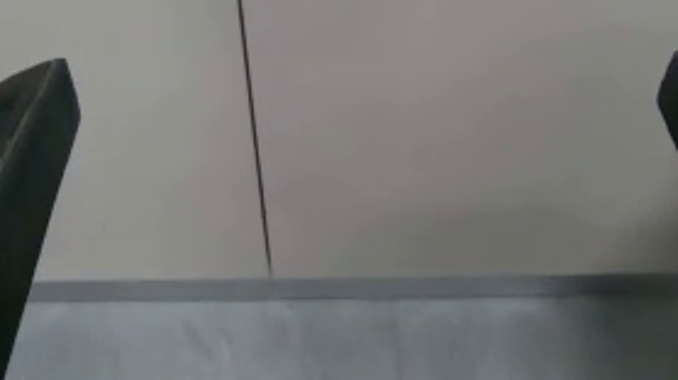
<question>Compute the norm of the vector from the spot at <379, 159> to the spot at <379, 132>.
a. 5.9 cm b. 1.9 cm c. 10.3 cm d. 3.3 cm</question>
<answer>d.</answer>
<question>How far is the spot at <106, 57> from where the picture was taken?
a. 125.4 cm b. 55.5 cm c. 83.4 cm</question>
<answer>b.</answer>
<question>At what distance from the camera does the spot at <379, 132> appear?
a. 33.3 cm b. 63.1 cm</question>
<answer>b.</answer>
<question>how much deeper in the frame is the spot at <379, 356> than the spot at <379, 159>
a. 20.4 cm b. 10.8 cm c. 5.7 cm d. 38.6 cm</question>
<answer>a.</answer>
<question>Tell me the distance from the camera to the spot at <274, 164>.
a. 38.7 cm b. 22.9 cm c. 65.4 cm</question>
<answer>c.</answer>
<question>Camera distance of the spot at <296, 242>?
a. 74.2 cm b. 249.6 cm c. 136.1 cm d. 40.4 cm</question>
<answer>a.</answer>
<question>Along the viewing direction, how far away is the spot at <269, 88>?
a. 58.9 cm b. 117.4 cm</question>
<answer>a.</answer>
